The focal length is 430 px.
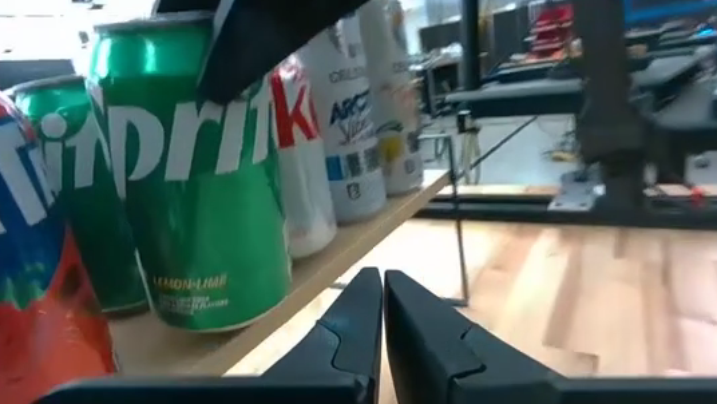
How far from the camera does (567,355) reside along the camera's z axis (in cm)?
35.6

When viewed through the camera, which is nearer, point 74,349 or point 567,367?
point 74,349

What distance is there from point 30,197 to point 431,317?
119 mm

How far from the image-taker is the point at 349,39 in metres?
0.276

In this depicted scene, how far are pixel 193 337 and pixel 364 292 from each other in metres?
0.139

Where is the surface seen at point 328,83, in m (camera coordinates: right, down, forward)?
(-0.019, -0.075, 0.274)

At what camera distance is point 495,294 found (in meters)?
0.464

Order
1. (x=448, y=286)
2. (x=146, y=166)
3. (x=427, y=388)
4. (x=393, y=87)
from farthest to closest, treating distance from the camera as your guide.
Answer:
(x=448, y=286)
(x=393, y=87)
(x=146, y=166)
(x=427, y=388)

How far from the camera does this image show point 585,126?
1.746 feet

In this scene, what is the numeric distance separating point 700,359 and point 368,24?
1.142 ft

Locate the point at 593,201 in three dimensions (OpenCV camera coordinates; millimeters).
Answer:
(321, -1, 602)

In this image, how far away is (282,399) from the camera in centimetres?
3.4

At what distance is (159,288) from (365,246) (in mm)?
139

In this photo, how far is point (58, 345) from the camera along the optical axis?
0.126 metres

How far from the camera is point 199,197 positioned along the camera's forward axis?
0.162 m

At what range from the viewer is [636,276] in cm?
45.5

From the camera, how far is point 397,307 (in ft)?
0.278

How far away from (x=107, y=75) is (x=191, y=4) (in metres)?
0.067

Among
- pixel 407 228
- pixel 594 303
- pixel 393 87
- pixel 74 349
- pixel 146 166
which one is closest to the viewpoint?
pixel 74 349

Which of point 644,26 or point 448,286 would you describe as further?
point 644,26

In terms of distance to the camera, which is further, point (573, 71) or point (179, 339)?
point (573, 71)

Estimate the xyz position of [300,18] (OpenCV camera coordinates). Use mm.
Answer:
(-19, -60, 141)
